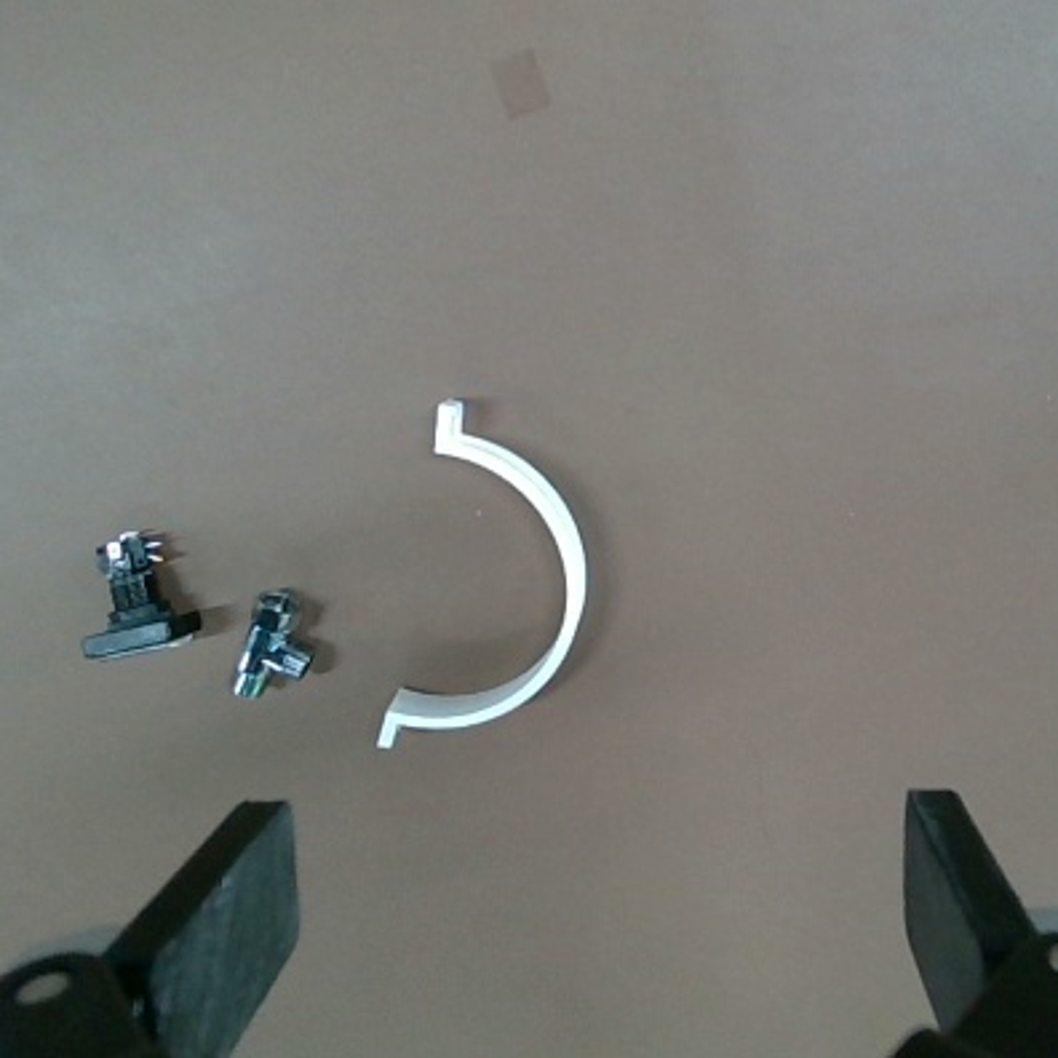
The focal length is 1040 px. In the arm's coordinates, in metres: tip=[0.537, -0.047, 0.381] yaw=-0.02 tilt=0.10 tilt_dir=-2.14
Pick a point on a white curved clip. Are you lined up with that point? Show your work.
White curved clip: at (415, 709)
Where the gripper would land: (689, 419)
Gap right in the picture ~ -0.155 m
Gap up in the picture ~ -0.159 m
Picture right, in the arm's axes = (cos(yaw), sin(yaw)) = (cos(-0.02), sin(-0.02)) = (1.000, -0.020)
Picture up, in the arm's axes = (-sin(yaw), cos(yaw)) = (0.020, 1.000)
Move = gap right * picture right + gap up * picture up = -0.155 * (1.000, -0.020) + (-0.159) * (0.020, 1.000) = (-0.158, -0.156) m
Target = tip + move = (0.537, -0.047) + (-0.158, -0.156) = (0.379, -0.203) m
Distance to move = sqrt((-0.158)**2 + (-0.156)**2) = 0.222 m
Lined up (within 0.02 m)? 0.222 >= 0.02, so no
